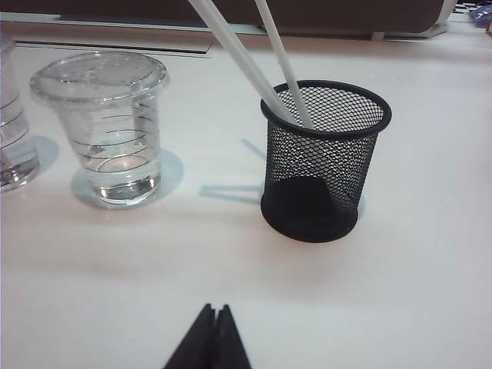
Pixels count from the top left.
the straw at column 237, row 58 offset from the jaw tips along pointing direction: 166 millimetres
